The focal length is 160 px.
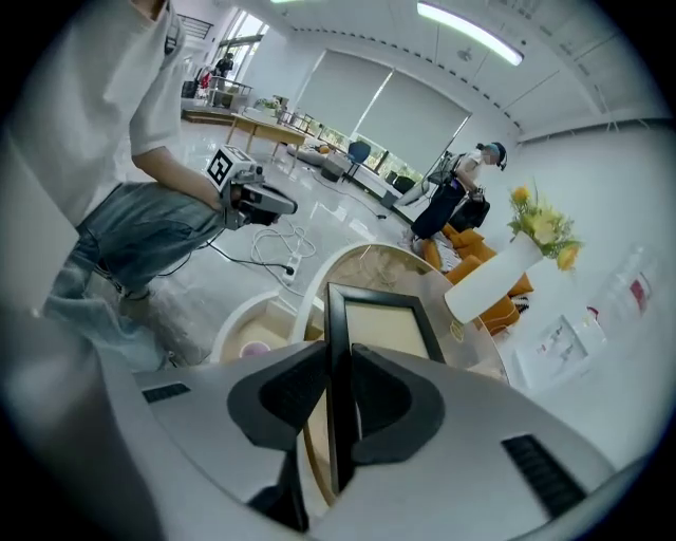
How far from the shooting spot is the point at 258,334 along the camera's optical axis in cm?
42.1

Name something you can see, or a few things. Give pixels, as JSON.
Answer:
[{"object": "white vase", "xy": [490, 280]}]

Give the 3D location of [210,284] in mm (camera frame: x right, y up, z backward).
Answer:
(-493, -76, -515)

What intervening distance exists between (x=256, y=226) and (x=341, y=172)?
2.00 metres

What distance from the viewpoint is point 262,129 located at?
114.9cm

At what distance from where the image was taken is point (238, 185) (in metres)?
0.24

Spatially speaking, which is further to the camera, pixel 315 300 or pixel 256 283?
pixel 256 283

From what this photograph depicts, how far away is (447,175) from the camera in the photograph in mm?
1236

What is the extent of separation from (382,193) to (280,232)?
2851mm

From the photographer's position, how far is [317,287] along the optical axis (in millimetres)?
182

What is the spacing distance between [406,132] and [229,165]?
12.325 feet

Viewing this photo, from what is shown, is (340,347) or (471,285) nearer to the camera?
(340,347)

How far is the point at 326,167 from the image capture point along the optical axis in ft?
7.56

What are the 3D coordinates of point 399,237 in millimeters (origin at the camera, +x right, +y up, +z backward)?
(834, 384, -2135)

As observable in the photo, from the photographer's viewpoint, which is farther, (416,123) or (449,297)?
(416,123)

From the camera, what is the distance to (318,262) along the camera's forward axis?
922 mm

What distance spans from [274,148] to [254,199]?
9.973 ft

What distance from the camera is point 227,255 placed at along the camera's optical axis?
63.8cm
